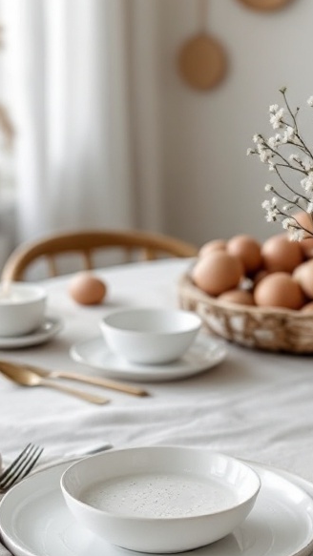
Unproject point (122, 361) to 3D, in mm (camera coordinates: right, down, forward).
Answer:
(-48, 119, 1501)

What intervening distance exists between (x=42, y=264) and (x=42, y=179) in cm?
26

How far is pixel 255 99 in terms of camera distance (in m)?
3.56

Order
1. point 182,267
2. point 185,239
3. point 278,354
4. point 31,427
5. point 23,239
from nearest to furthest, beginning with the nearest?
1. point 31,427
2. point 278,354
3. point 182,267
4. point 23,239
5. point 185,239

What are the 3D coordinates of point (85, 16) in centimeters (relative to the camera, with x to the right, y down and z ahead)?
(-21, -78, 323)

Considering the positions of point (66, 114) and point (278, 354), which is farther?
point (66, 114)

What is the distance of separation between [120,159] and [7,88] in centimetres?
41

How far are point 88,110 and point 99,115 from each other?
39mm

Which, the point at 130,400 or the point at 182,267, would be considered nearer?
the point at 130,400

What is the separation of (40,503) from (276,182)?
8.58ft

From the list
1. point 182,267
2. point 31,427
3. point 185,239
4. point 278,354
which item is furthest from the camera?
point 185,239

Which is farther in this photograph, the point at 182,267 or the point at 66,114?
the point at 66,114

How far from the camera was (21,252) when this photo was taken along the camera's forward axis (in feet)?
7.15

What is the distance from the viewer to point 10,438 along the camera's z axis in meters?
1.22

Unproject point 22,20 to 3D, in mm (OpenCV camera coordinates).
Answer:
(-383, -735, 3098)

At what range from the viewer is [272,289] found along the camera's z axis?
1.55m

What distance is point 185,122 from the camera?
3703 millimetres

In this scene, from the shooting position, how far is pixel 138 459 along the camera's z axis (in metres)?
0.96

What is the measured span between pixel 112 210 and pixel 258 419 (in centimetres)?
210

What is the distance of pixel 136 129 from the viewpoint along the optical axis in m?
3.49

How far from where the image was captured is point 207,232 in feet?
12.3

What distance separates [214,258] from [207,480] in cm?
72

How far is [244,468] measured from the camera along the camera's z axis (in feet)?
3.03
